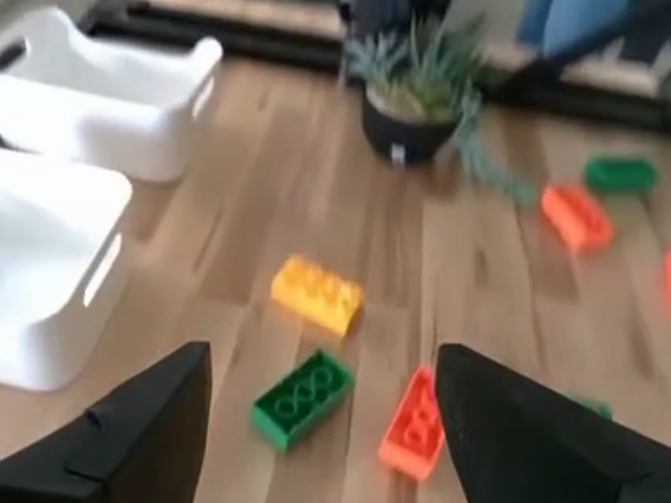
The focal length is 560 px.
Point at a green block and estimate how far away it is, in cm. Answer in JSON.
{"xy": [302, 398], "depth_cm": 35.7}
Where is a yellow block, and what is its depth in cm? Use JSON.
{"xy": [316, 292], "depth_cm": 41.5}
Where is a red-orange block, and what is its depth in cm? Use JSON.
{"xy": [413, 424], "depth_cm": 34.7}
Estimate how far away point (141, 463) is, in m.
0.064
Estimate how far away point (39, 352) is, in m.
0.322
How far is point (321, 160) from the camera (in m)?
0.562
